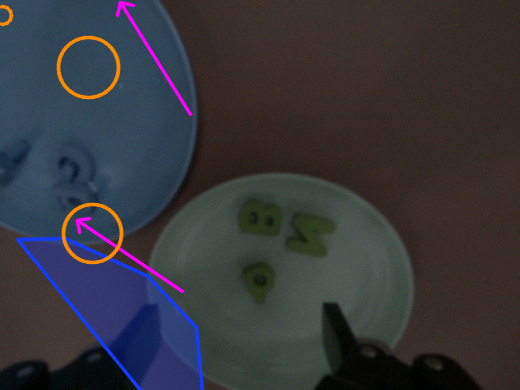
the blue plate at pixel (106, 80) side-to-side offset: 95 millimetres left.
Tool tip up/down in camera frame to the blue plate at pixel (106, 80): Up.
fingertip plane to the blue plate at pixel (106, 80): 66 millimetres.
